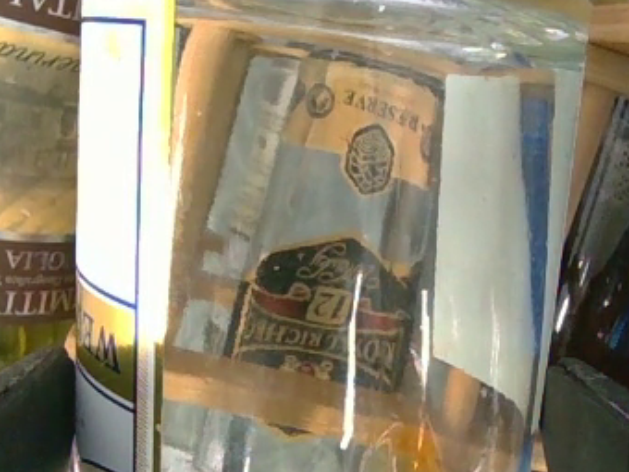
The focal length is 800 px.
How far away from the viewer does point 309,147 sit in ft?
0.394

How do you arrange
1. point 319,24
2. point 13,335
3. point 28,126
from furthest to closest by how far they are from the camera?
1. point 13,335
2. point 28,126
3. point 319,24

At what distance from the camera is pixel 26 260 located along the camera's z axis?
23.2 cm

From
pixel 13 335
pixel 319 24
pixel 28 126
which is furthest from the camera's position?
pixel 13 335

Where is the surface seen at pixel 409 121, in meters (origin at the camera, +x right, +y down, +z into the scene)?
(0.014, -0.017, 0.121)

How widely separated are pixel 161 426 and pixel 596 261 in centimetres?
17.6

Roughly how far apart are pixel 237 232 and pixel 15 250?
132 millimetres

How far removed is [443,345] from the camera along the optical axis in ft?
0.410

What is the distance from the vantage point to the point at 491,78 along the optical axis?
122 mm

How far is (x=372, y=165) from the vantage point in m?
0.121

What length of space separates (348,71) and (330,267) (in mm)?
29

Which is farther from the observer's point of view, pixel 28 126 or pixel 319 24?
pixel 28 126

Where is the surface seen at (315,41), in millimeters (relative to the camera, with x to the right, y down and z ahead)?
(0, -28, 118)

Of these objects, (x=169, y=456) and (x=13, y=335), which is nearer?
(x=169, y=456)

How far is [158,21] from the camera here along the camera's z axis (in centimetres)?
11.8

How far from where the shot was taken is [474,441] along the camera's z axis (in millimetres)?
128

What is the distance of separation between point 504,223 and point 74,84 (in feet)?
0.462

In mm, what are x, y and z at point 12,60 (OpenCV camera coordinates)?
(-78, -45, 214)

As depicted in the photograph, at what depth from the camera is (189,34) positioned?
0.118m

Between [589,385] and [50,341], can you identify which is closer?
[589,385]

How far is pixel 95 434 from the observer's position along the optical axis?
12.8cm
